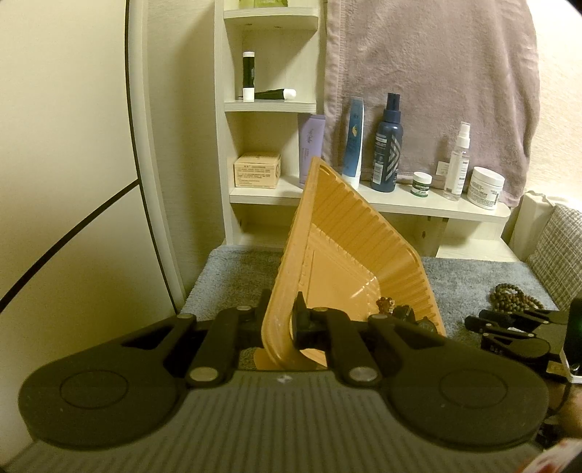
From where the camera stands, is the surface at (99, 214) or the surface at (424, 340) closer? The surface at (424, 340)
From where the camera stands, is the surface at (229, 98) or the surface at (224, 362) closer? The surface at (224, 362)
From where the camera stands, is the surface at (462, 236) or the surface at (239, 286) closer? The surface at (239, 286)
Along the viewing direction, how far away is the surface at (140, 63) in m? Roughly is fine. 0.33 m
